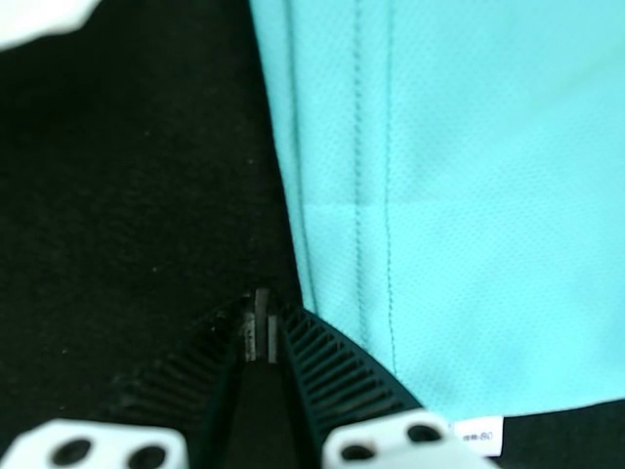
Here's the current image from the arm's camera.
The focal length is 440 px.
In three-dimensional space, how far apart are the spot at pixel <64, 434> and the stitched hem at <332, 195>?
Somewhere around 9.3cm.

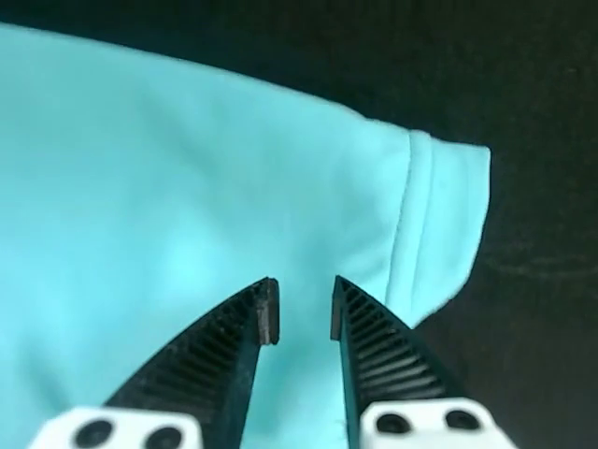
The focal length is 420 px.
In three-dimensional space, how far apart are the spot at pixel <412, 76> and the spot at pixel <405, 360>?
Somewhere around 11.0cm.

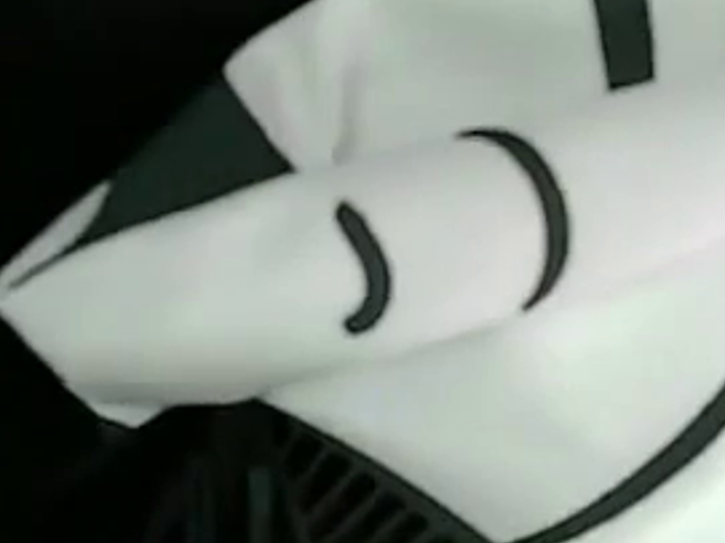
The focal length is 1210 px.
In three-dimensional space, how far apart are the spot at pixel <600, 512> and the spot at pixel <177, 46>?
Somewhere around 7.1cm.

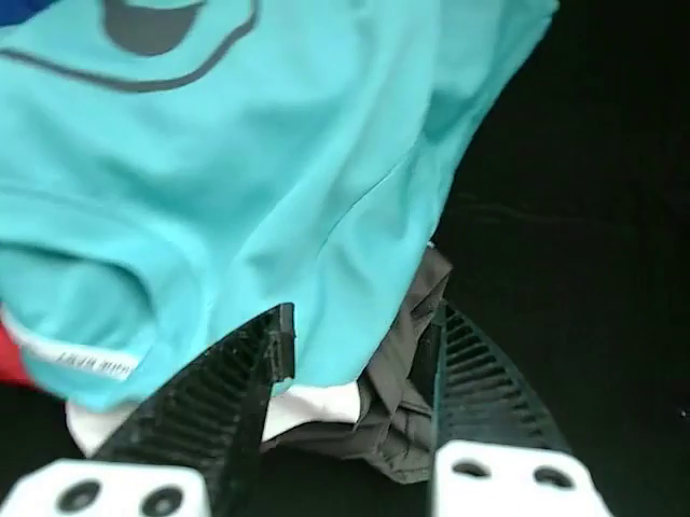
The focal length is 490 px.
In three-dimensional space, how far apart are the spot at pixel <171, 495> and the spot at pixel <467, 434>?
Somewhere around 5.0cm.

